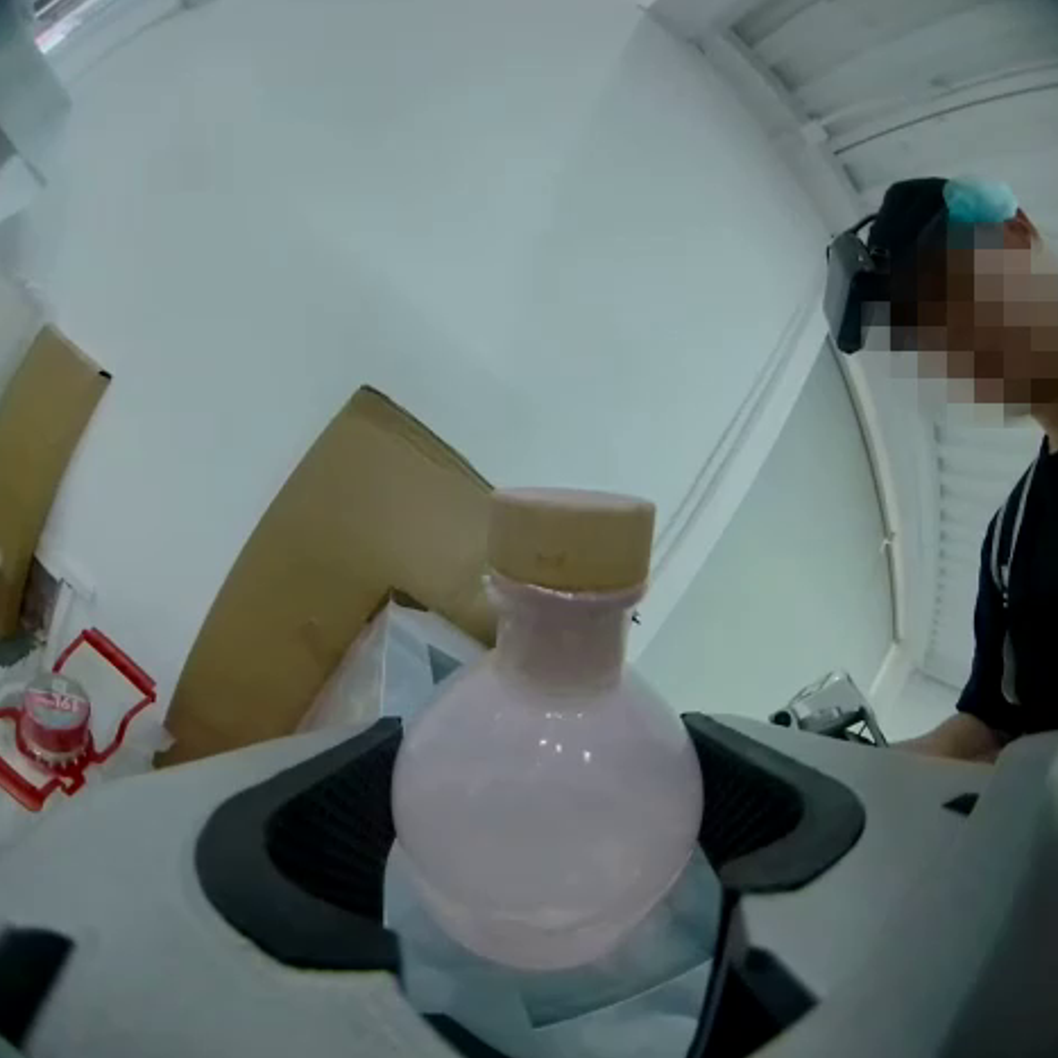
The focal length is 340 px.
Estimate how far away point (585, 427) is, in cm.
57.2
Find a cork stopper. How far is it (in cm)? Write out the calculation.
Pixel: (553, 540)
Edge pixels: (572, 490), (572, 590)
Apparent span = 590 - 490 = 100 px
Physical span ≈ 1.9 cm
Distance from the camera = focal length · physical span / apparent span = 340 · 1.9 / 100 = 6.5 cm
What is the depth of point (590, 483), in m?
0.595
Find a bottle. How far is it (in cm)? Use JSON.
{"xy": [549, 780], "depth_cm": 6.2}
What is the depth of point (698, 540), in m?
0.695
